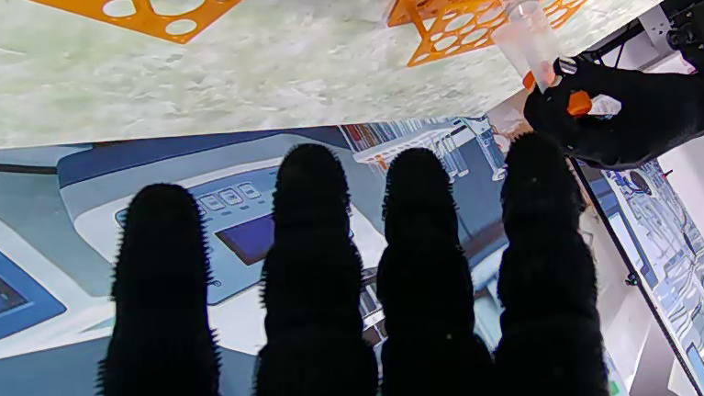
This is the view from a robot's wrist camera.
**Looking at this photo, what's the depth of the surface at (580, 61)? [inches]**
13.8 in

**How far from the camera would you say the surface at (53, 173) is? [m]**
0.629 m

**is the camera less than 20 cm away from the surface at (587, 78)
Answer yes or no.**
no

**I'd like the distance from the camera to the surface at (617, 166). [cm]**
35.9 cm

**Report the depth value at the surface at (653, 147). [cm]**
34.7 cm

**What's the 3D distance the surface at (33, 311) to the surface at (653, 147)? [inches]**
23.3 in

